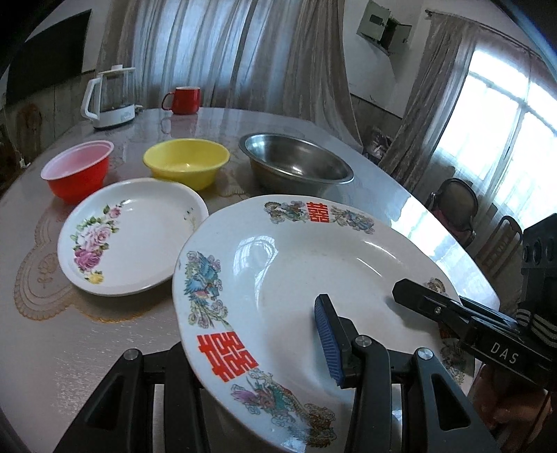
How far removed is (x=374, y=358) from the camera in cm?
6.3

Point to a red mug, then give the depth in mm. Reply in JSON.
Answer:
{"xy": [185, 99], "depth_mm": 492}

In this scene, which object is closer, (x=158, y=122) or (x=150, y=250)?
(x=150, y=250)

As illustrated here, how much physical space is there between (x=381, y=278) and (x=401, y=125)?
2.56 m

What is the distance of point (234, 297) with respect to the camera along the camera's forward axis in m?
0.11

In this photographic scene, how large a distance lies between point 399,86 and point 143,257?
312.9 centimetres

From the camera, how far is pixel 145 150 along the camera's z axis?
31.5 centimetres

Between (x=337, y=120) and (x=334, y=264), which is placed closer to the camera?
(x=334, y=264)

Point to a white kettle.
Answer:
(111, 98)

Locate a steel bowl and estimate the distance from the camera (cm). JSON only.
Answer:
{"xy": [296, 164], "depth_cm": 35.3}

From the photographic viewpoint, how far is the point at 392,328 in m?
0.12

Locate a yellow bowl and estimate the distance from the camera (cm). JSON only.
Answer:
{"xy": [186, 164], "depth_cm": 28.9}

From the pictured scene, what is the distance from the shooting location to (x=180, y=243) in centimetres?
18.4

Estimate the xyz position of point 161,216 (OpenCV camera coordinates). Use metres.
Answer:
(-0.120, -0.028, 0.199)

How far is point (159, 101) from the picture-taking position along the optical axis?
1227mm

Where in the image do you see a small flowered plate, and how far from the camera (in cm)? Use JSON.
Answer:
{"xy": [139, 230], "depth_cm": 18.1}

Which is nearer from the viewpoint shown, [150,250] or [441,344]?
[441,344]

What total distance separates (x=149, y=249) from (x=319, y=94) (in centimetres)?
189.0

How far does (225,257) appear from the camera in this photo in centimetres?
12.1

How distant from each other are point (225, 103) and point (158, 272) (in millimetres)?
1823

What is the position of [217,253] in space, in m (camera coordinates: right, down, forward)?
(-0.034, 0.006, 0.118)

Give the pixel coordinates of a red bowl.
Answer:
(77, 171)

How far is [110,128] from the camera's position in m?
0.38
